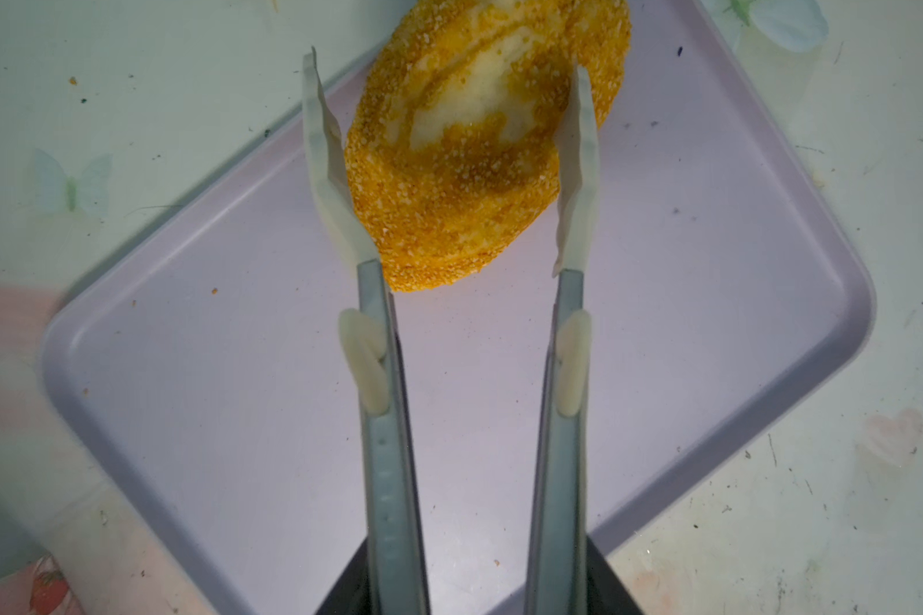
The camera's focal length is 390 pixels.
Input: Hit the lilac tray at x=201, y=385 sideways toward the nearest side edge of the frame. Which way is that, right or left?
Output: Left
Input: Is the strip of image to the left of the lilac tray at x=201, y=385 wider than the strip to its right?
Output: No
